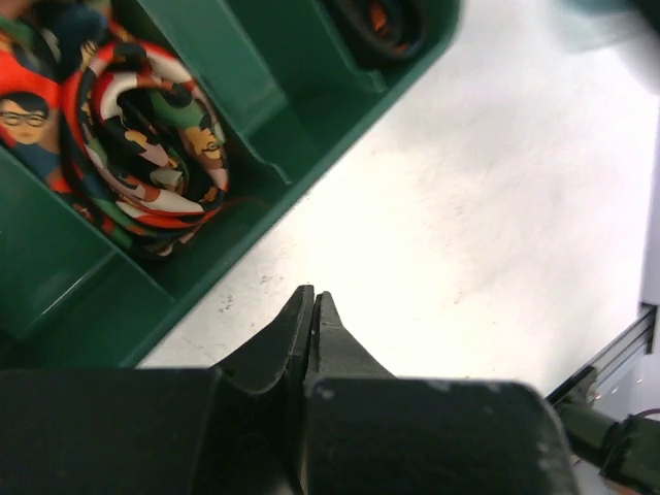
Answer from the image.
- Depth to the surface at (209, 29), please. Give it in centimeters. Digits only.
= 18.8
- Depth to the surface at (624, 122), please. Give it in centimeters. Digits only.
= 45.3
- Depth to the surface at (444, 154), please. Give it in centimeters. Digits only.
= 30.0
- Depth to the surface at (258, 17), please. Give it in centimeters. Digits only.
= 17.6
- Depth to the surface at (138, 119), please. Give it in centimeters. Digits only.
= 13.0
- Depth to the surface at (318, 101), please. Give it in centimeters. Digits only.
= 18.2
